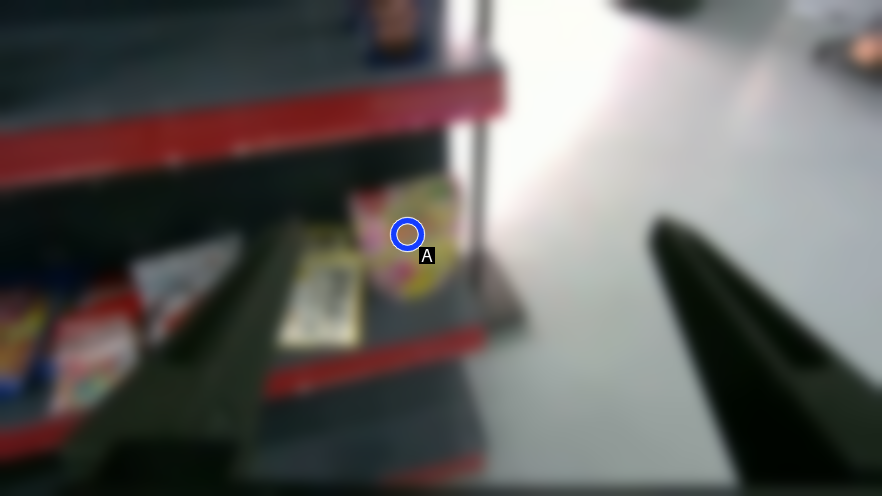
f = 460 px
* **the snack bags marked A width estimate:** 0.156 meters
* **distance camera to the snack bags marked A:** 0.684 meters
